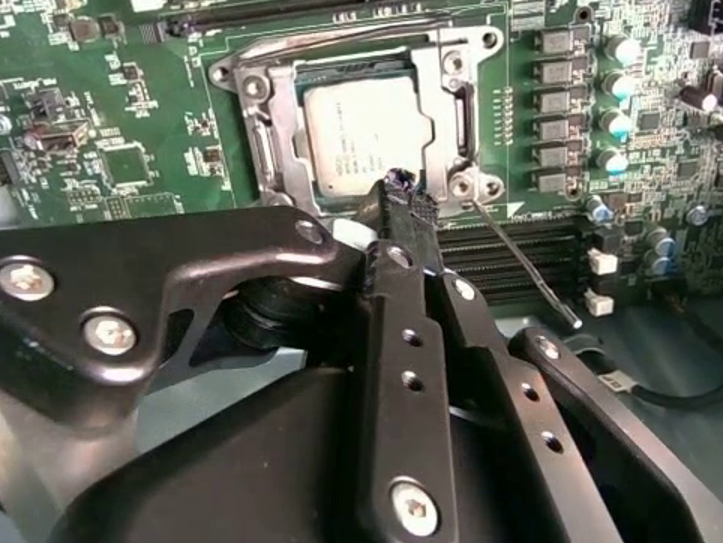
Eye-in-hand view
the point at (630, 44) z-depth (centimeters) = 19.5
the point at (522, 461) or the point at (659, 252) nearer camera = point at (522, 461)
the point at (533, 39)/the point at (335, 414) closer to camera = point at (335, 414)
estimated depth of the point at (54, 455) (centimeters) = 6.6
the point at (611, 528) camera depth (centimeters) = 7.4
